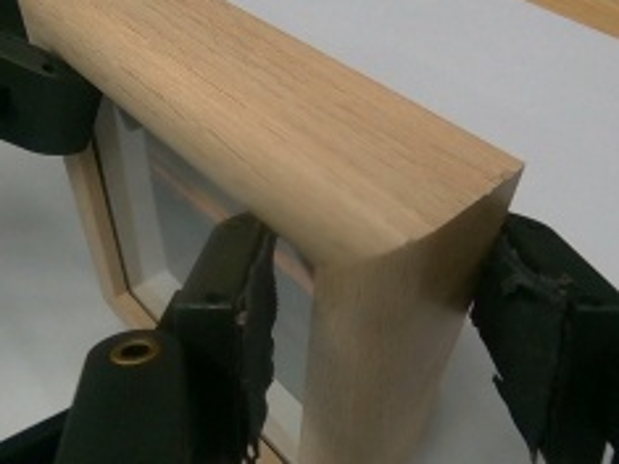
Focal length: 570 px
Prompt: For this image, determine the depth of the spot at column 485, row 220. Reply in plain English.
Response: It's about 83 mm away.

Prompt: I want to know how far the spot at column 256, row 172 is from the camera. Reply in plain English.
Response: Estimated at 80 mm.

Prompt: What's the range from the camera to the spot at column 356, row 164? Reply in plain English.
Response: 78 mm from the camera.

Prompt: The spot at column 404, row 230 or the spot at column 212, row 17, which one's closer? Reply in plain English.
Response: The spot at column 404, row 230 is closer to the camera.

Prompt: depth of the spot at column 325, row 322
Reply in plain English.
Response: The camera is 82 mm from the spot at column 325, row 322.

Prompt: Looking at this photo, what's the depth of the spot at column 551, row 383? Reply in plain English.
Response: The depth is 73 mm.

